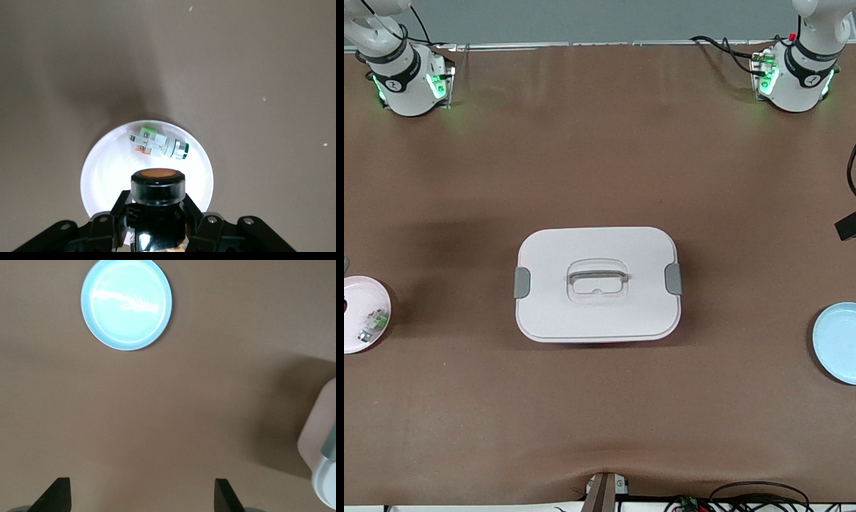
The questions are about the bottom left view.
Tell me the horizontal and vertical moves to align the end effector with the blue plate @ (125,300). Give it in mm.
left: 56 millimeters, then up: 236 millimeters
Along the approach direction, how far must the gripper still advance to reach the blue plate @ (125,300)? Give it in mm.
357 millimeters
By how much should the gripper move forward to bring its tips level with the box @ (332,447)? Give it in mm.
206 millimeters
